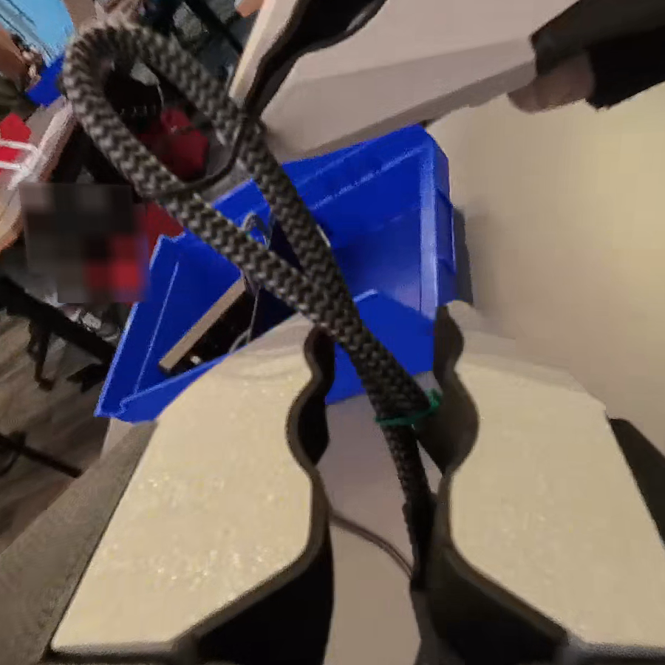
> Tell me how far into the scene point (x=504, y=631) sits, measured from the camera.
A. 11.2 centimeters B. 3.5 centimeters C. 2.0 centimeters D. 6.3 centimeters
D
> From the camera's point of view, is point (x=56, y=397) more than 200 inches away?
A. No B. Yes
A
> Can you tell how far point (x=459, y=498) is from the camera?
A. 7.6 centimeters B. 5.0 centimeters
A
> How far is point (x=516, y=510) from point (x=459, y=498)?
0.7 centimeters
